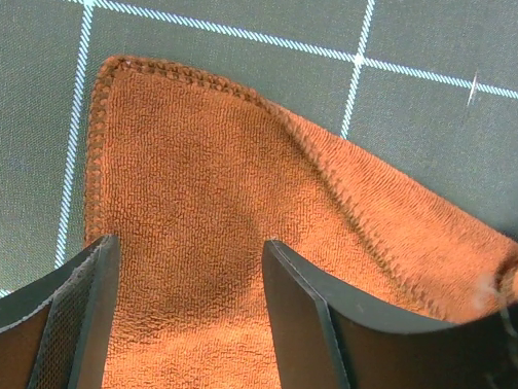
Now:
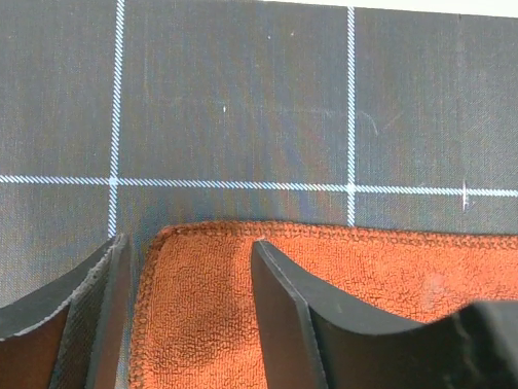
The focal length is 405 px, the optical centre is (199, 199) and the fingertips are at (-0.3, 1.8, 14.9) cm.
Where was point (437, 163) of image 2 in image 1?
[454, 47]
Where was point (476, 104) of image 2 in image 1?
out of view
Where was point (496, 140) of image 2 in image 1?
out of view
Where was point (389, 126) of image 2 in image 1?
out of view
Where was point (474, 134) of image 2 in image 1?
[500, 22]
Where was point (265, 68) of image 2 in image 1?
out of view
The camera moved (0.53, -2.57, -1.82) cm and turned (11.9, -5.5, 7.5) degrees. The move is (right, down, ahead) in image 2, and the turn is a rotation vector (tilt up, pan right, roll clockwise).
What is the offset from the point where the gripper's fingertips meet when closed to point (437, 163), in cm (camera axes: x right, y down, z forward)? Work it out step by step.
In image 1: (454, 47)
Lens distortion: small
Without the rotation = (454, 47) rotated by (-11.9, 5.5, -7.5) degrees = (476, 97)
Disparity in y = 97 - 163 = -66 px
Pixels from centre = 97 - 199 = -102 px
Depth = (focal length * move down - pixels from centre * move ahead) / disparity = (405 * (-2.57) - (-102) * (-1.82)) / (-66) = (-1040.85 - 185.64) / (-66) = -1226.49 / (-66) = 18.6 cm
Right of the camera ~ 11.1 cm
Down from the camera ~ -1.7 cm
From the fingertips = (right, down, depth) - fingertips = (11.1, -1.7, 18.6) - (-0.3, 1.8, 14.9) = (11.4, -3.5, 3.7) cm
If I closed now, would that point be between the fingertips? no
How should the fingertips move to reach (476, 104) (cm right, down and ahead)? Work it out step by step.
In image 1: out of view, so can't triangulate
Estimated depth ~ 18.6 cm
Right of the camera ~ 12.9 cm
Down from the camera ~ -4.4 cm
From the fingertips = (right, down, depth) - fingertips = (12.9, -4.4, 18.6) - (-0.3, 1.8, 14.9) = (13.2, -6.2, 3.7) cm
If I closed now, would that point be between the fingertips? no
